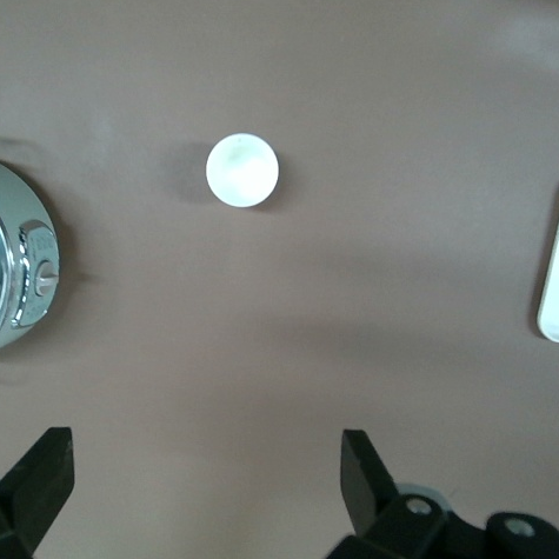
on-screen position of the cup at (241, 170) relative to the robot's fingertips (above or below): above
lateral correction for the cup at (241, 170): 1.7 centimetres right
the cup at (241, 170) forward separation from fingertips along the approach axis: 36.7 centimetres
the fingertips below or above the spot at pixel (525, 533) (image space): above
